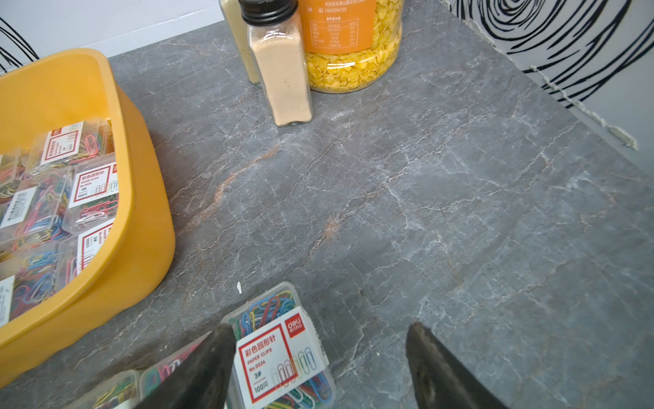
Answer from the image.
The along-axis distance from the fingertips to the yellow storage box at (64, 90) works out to 19 cm.
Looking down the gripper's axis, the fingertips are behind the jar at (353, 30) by 18 cm.
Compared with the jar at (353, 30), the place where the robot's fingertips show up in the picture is lower.
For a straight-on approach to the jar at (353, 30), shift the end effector 3 cm right and 13 cm up.
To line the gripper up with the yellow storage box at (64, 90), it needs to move 26 cm left.
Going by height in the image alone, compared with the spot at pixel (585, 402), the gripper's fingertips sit higher.
